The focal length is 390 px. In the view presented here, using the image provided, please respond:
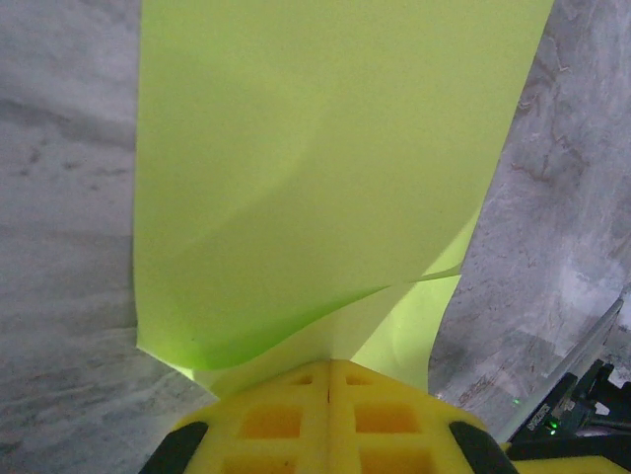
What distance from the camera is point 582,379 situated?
48.6 centimetres

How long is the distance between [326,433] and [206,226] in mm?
37

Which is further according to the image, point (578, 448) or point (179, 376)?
point (578, 448)

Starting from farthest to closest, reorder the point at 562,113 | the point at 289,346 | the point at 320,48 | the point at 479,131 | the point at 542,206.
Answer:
the point at 542,206 → the point at 562,113 → the point at 479,131 → the point at 289,346 → the point at 320,48

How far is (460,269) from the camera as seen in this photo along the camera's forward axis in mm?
126

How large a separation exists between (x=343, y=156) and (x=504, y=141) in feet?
0.217

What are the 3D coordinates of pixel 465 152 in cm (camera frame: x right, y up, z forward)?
(3.8, 2.2, 10.0)

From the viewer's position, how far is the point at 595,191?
0.213 meters

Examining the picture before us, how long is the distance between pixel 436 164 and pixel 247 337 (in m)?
0.058

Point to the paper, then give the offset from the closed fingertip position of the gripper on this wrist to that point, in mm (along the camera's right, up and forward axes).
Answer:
[325,168], offset (0, 47, -23)

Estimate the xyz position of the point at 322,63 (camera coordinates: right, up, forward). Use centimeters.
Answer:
(0.0, 2.8, 6.1)

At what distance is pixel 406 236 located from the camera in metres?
0.095

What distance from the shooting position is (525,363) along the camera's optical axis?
0.813ft

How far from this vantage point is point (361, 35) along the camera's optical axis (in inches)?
2.53

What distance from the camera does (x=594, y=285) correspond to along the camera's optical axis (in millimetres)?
325

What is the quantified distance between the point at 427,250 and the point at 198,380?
66 mm

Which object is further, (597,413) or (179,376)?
(597,413)

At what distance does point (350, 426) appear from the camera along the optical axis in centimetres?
6.2
